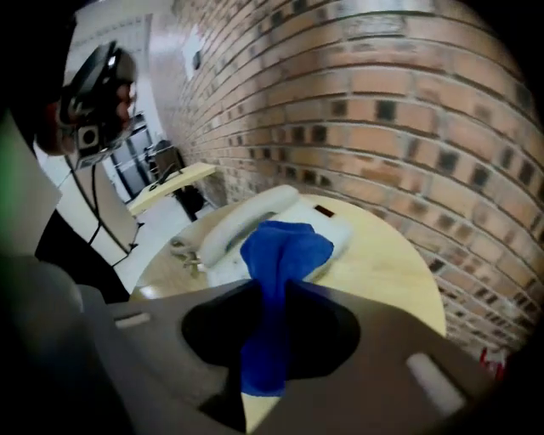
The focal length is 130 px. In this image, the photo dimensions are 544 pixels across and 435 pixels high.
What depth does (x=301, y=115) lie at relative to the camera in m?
0.28

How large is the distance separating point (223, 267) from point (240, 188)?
26.49 inches

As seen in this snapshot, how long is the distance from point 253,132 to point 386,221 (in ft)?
1.73

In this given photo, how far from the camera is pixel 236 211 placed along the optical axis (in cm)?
20.3

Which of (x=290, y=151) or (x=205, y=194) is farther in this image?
(x=205, y=194)

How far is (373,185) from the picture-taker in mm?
249

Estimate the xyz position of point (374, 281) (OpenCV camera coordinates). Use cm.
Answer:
(15.3, 10.0, 15.1)

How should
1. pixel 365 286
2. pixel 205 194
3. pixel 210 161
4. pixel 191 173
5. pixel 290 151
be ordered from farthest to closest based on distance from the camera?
1. pixel 205 194
2. pixel 210 161
3. pixel 191 173
4. pixel 290 151
5. pixel 365 286

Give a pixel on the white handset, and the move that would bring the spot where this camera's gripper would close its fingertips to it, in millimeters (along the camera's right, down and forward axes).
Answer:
(242, 223), offset (-41, -42, 89)

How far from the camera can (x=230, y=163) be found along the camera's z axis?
72.2cm

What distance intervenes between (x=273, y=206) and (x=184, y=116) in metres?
1.54

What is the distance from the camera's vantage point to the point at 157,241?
1.59 metres

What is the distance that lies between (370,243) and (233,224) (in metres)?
0.24

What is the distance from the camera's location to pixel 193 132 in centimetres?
95.8

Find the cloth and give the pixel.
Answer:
(280, 251)

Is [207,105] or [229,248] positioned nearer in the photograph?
[229,248]

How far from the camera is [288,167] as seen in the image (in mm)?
422

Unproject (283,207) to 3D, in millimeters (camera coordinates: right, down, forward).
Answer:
(17, -13, 215)

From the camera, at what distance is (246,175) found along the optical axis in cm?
66.5
